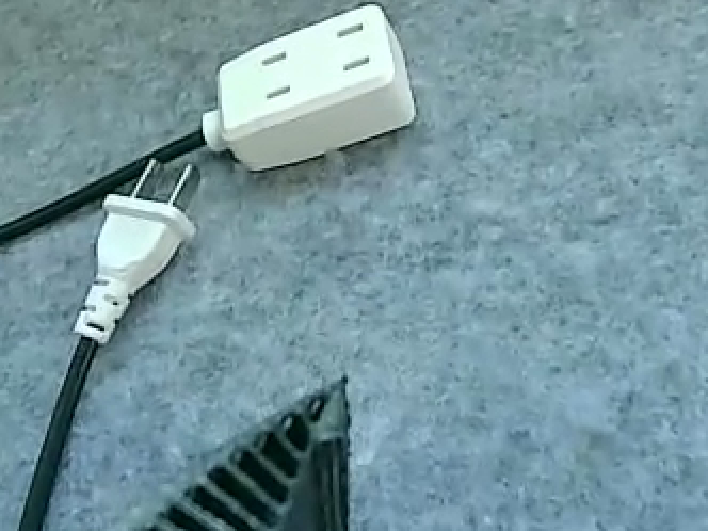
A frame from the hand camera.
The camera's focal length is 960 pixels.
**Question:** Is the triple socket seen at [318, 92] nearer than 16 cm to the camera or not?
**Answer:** No.

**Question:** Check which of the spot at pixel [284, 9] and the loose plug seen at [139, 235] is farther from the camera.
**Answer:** The spot at pixel [284, 9].

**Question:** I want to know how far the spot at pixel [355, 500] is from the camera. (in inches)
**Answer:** About 8.0 in.

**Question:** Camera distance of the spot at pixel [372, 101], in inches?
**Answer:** About 9.3 in.

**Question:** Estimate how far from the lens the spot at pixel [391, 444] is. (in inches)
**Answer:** About 8.2 in.

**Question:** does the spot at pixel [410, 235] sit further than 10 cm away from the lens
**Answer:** Yes.

